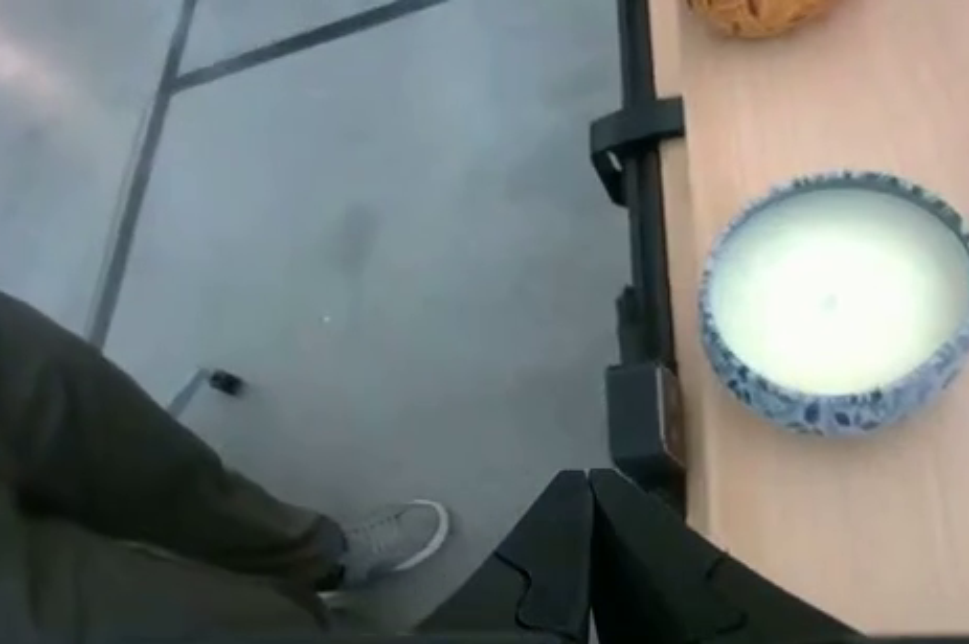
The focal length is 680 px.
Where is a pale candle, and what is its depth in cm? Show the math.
Position in the image: (842, 300)
Opposite edges: (842, 174), (842, 431)
Span in pixels = 431 − 174 = 257 px
Actual span ≈ 5.9 cm
Distance = focal length × actual span / span in pixels = 680 × 5.9 / 257 = 15.6 cm
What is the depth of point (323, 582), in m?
1.150
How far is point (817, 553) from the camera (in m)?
0.164
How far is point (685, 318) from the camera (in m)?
0.301
